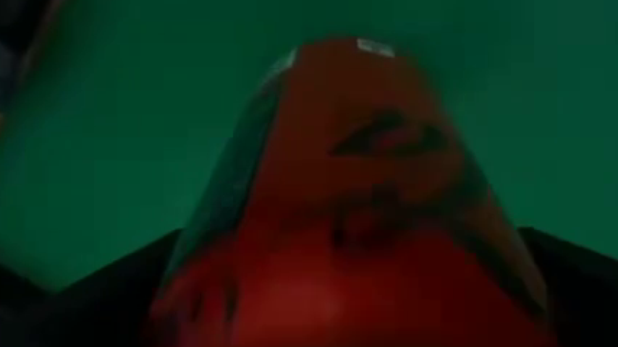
[request] Give me the range from the camera to the surface at <576, 153>. (Unit: millimeters) Digits only.
[reply] 173
[request] From where this photo was taken, how far away is the surface at <339, 265>, in millimeters? Digits only.
[reply] 62
[request] depth from camera for the surface at <164, 49>
(Unit: millimeters) Digits only.
[reply] 164
[request] Can you tell how far the surface at <588, 184> is from the camera, in millimeters? Digits only.
[reply] 179
[request] Compute the depth of the surface at <508, 185> in camera coordinates. (Unit: millimeters) Digits only.
[reply] 181
